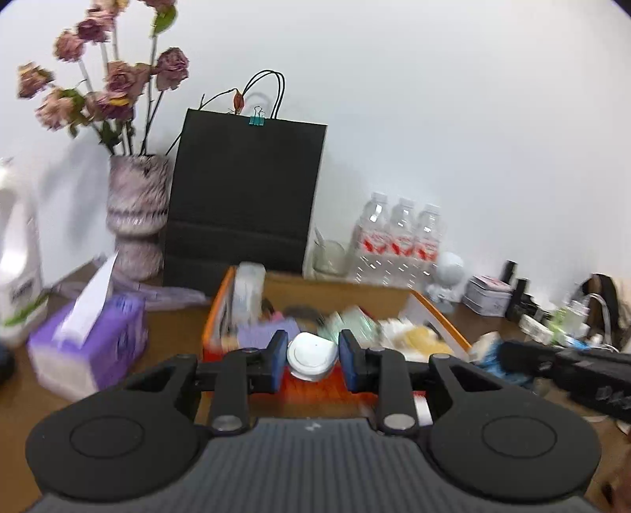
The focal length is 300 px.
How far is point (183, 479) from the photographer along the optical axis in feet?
0.130

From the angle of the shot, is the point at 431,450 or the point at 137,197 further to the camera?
the point at 137,197

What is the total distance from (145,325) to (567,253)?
3.703ft

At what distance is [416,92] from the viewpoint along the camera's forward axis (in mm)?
538

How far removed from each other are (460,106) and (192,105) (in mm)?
594

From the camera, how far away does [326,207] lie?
607mm

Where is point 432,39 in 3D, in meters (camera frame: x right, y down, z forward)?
(0.274, -0.522, 0.493)

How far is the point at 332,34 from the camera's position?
48.3 cm

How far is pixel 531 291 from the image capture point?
0.737m

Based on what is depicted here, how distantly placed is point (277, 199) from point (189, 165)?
0.163 m

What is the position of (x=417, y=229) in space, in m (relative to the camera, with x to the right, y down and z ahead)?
(0.223, -0.075, 0.607)

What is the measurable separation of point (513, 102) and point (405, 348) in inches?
27.03

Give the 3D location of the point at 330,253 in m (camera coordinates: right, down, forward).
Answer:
(0.033, -0.023, 0.620)

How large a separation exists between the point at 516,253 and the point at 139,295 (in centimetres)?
90.7

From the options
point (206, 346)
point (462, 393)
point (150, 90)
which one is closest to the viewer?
point (462, 393)

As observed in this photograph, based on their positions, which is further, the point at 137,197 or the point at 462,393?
the point at 137,197

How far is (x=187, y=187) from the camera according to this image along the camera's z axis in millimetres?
454

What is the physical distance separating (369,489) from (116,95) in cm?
49.7

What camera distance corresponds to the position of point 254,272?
0.435m

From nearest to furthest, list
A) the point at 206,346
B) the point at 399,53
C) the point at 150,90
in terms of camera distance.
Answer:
the point at 206,346, the point at 150,90, the point at 399,53

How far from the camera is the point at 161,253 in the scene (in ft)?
1.774

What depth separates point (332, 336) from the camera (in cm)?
38.9

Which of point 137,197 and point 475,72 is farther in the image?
point 475,72
